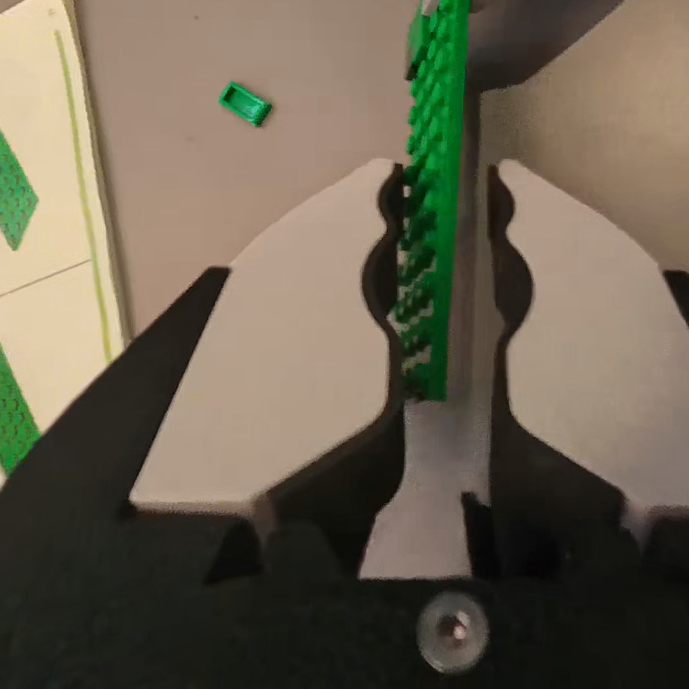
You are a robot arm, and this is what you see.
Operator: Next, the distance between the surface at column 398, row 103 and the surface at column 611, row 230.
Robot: Around 3.4 in.
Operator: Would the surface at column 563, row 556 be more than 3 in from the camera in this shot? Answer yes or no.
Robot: Yes.
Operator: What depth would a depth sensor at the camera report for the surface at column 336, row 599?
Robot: Around 2.3 in.
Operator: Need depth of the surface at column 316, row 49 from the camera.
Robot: Around 6.7 in.
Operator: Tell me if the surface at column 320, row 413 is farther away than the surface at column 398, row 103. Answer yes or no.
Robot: No.
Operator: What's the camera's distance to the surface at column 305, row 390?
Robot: Around 3.1 in.
